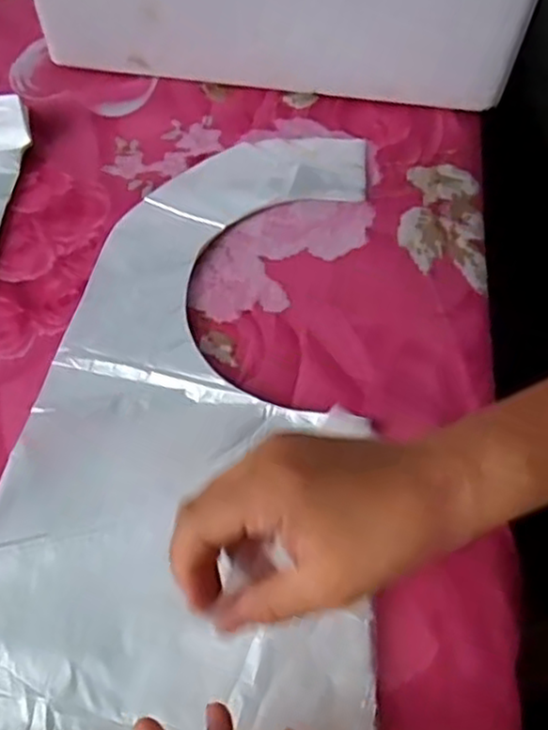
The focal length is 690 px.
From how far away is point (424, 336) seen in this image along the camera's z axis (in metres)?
0.459

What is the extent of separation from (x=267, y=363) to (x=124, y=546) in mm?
145

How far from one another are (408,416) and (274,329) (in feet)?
0.351

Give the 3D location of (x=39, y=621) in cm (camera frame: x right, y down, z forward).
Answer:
(-12.5, 13.6, 36.3)

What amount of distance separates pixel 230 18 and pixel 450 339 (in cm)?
29.0

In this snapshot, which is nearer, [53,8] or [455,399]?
[455,399]

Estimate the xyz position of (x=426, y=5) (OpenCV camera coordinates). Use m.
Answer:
(0.105, -0.249, 0.485)

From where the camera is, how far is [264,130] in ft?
1.805

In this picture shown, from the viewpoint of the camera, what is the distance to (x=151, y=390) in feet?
1.409

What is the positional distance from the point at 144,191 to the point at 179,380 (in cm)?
16.9

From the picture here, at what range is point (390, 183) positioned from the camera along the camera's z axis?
20.63 inches

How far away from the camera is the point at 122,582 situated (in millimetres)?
375

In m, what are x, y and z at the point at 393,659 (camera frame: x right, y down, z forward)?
(0.061, 0.152, 0.360)

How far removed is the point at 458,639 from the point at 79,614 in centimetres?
19.9

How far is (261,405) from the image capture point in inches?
16.63

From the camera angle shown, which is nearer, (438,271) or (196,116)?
(438,271)

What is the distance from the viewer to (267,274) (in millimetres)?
486

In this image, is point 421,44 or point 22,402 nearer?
point 22,402

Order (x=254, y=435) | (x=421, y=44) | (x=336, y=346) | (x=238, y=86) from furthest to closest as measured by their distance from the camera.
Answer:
(x=238, y=86)
(x=421, y=44)
(x=336, y=346)
(x=254, y=435)

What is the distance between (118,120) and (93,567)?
0.360 metres

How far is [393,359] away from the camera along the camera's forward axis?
0.450m

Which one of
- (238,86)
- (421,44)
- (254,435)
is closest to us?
(254,435)

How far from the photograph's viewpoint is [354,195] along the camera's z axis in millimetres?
512
